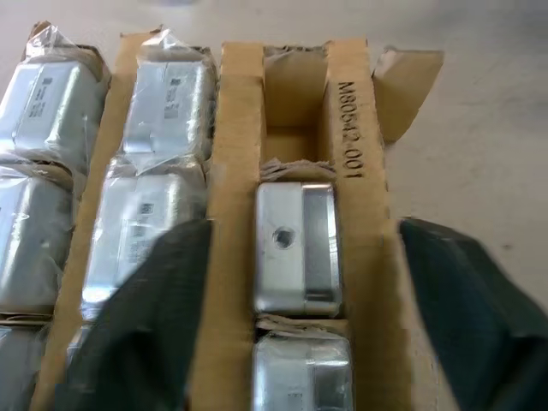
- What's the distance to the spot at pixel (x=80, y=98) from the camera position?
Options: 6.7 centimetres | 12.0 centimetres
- 12.0 centimetres
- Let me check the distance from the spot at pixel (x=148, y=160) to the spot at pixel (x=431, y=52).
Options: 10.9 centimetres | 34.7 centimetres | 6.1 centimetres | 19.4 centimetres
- 10.9 centimetres
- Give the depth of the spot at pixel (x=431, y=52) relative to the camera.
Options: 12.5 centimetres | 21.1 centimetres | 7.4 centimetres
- 12.5 centimetres
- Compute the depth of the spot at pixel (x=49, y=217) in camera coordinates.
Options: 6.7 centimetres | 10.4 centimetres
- 10.4 centimetres
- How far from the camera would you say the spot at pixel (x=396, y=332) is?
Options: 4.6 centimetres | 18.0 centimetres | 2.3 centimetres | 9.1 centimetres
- 9.1 centimetres
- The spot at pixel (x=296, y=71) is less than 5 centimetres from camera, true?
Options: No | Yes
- No
